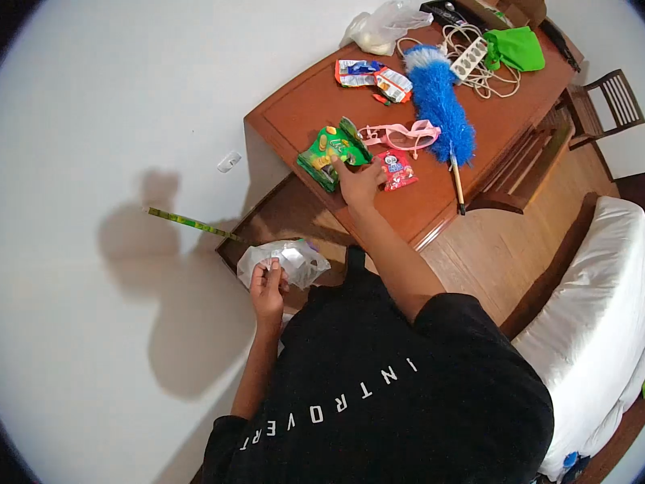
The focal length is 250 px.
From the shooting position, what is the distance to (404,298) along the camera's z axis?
0.366 metres

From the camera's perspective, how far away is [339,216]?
58.6cm

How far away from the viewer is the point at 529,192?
461 millimetres

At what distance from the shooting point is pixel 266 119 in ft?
1.962

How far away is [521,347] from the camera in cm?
95.0

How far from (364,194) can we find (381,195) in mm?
134

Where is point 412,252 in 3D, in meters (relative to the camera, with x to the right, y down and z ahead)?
(0.142, 0.016, 0.373)

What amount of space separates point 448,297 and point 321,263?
28.2 centimetres

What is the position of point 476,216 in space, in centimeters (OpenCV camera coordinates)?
(94.1, -16.0, 129.3)

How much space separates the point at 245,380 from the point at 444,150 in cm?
67.3

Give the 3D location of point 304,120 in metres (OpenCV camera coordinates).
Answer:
(-0.050, -0.318, 0.591)

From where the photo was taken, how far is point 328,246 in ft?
4.421

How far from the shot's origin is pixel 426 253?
4.281 ft

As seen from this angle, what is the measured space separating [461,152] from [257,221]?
107.5cm

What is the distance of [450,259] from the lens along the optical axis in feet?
4.313

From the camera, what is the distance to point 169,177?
0.537 metres
